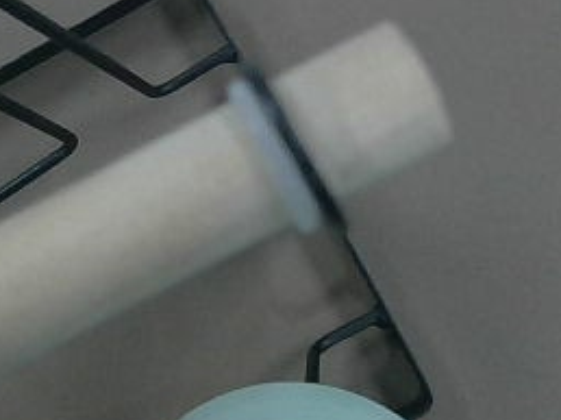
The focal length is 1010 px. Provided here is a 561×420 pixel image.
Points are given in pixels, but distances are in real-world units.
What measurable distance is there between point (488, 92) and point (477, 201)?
0.029 metres

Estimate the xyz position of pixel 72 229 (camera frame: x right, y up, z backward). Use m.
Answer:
(-0.020, -0.002, -0.095)

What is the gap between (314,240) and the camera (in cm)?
27.7

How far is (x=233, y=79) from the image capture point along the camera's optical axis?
0.911 ft

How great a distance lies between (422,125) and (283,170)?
14 mm

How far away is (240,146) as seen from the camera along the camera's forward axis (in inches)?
3.77

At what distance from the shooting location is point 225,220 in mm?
96

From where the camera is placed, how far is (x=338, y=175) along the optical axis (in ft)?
0.316

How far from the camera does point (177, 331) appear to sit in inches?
10.86

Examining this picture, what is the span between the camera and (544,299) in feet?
0.906

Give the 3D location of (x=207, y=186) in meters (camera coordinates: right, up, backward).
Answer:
(-0.007, 0.002, -0.096)

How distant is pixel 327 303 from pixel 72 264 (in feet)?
0.609

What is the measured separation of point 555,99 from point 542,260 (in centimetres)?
4.3

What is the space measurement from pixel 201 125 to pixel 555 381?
20.1 cm

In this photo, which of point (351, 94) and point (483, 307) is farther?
point (483, 307)

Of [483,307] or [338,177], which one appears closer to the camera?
[338,177]

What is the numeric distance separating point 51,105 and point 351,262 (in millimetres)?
93

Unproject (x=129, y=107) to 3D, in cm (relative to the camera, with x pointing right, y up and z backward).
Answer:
(-4.2, 2.8, -27.7)

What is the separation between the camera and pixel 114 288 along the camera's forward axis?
9.7 centimetres

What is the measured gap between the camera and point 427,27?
277mm
